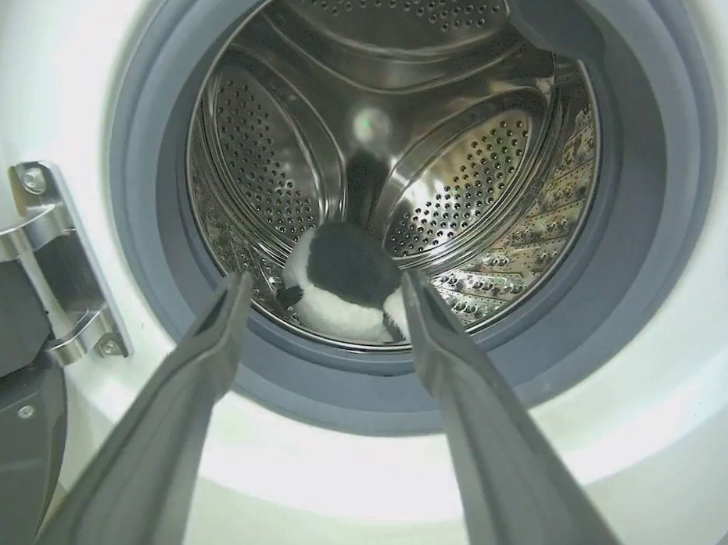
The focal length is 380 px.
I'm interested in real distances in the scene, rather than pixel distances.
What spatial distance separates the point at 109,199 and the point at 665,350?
36.7 centimetres

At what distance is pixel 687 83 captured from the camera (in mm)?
178

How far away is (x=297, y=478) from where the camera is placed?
1.094ft

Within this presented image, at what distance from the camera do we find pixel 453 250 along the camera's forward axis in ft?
2.16

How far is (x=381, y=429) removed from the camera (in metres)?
0.31

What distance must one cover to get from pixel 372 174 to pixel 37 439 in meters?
0.52

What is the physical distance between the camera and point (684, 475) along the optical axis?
0.992 ft

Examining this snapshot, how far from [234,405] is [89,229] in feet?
0.55

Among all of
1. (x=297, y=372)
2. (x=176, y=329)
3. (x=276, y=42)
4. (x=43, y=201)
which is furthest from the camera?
(x=276, y=42)

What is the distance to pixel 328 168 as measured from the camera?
60.2 centimetres

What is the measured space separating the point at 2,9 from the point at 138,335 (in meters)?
0.20

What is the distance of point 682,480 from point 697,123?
27.5 centimetres

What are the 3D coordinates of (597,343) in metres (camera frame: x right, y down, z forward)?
(0.152, 0.047, 0.260)

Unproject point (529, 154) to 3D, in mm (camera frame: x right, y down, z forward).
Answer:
(247, -178, 584)

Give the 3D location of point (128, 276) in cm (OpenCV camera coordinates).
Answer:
(-15.4, 0.3, 23.7)

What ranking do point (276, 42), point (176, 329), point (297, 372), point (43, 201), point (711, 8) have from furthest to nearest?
point (276, 42) > point (297, 372) > point (176, 329) > point (43, 201) > point (711, 8)

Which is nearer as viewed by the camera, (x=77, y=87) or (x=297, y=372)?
(x=77, y=87)

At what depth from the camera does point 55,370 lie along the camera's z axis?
0.736 feet

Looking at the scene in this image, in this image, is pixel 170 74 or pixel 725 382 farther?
pixel 725 382

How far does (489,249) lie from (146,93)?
0.54 m

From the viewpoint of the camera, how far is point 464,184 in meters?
0.62

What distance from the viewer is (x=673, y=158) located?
0.20 metres

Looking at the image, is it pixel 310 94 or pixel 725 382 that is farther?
pixel 310 94
